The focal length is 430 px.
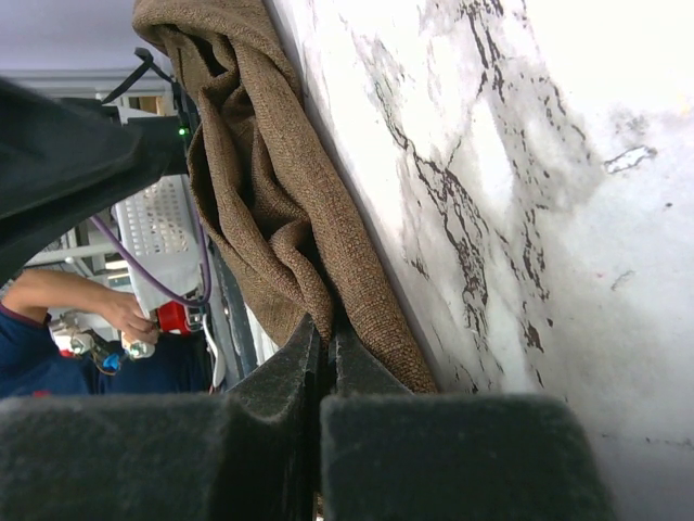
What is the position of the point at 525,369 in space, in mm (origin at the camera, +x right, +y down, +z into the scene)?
(33, 20, 80)

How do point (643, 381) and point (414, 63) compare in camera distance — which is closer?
point (643, 381)

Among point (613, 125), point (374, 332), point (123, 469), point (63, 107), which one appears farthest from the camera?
point (63, 107)

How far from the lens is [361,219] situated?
133mm

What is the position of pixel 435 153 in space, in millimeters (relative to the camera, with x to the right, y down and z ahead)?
(19, -24, 93)

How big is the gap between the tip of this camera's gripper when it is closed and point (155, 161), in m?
0.10

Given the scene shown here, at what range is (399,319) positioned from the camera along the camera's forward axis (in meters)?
0.11

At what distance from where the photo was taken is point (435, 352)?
10.8 centimetres

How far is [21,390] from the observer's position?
0.85 metres

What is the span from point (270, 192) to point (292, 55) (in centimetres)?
5.4

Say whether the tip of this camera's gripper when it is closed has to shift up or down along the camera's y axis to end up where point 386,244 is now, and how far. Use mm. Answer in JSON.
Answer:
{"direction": "up", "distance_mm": 25}

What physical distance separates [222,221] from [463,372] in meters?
0.10

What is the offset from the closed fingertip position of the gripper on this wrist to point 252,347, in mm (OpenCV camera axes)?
(-86, 59, 246)

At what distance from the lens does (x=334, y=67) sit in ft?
0.42

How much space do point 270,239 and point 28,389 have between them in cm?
98.1

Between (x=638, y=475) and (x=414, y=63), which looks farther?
(x=414, y=63)

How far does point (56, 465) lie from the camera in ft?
0.10

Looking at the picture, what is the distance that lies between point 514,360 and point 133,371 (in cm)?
110.2

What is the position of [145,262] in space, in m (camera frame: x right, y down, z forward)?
(-0.315, -0.002, 0.650)

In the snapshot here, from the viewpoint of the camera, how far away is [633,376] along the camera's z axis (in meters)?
0.06

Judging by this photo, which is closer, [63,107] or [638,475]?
[638,475]

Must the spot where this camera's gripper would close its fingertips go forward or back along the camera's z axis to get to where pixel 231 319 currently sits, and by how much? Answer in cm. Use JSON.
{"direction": "forward", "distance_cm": 30.1}

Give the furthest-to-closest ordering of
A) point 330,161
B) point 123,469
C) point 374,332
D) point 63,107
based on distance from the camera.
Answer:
point 63,107, point 330,161, point 374,332, point 123,469

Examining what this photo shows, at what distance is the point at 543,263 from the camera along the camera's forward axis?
0.07 m

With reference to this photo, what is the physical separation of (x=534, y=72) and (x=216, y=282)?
1.691 feet

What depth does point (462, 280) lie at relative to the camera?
0.09 metres
